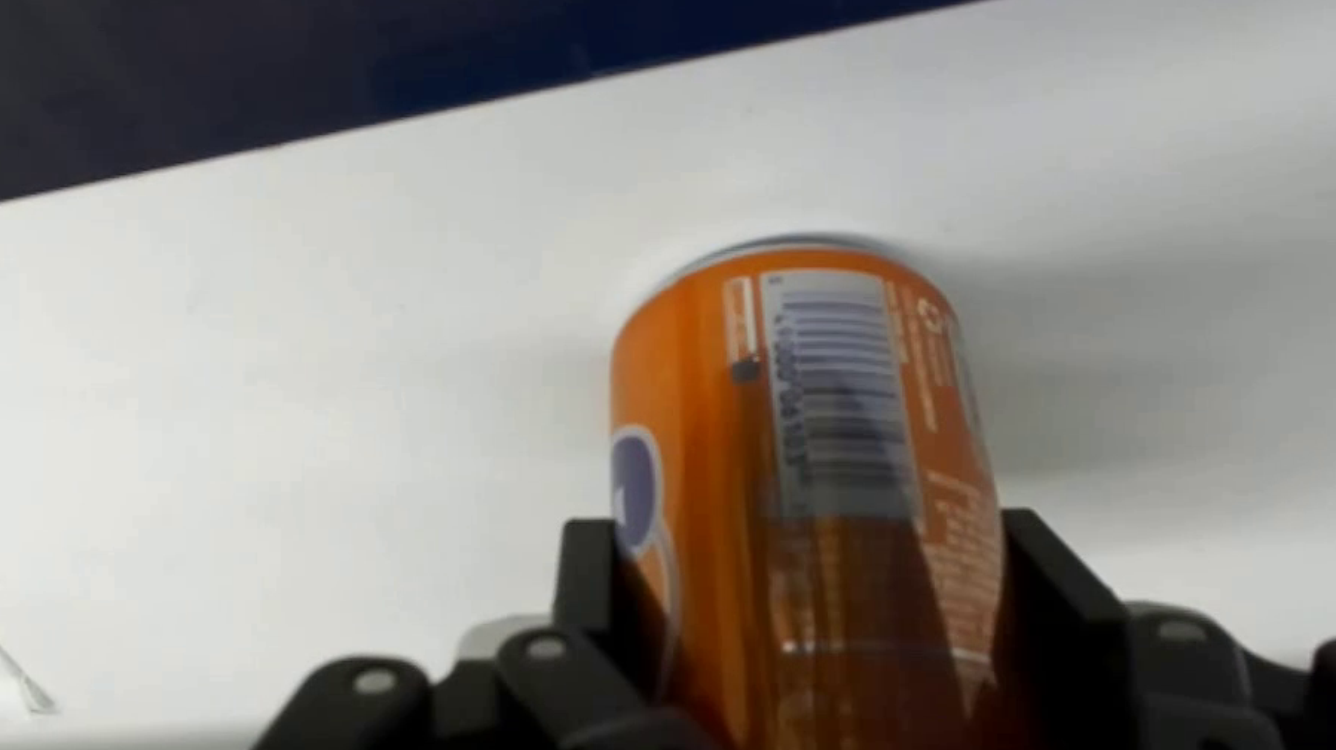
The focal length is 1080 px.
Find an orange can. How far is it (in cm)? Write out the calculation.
Pixel: (815, 395)
Edges: (637, 577), (996, 503)
Apparent size = √((996 − 637)² + (577 − 503)²) = 367 px
Physical size ≈ 4.9 cm
Depth = focal length × physical size ÷ apparent size = 1080 × 4.9 ÷ 367 = 14.4 cm
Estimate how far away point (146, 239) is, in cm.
16.5
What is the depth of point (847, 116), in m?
0.142
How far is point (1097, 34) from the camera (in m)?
0.130
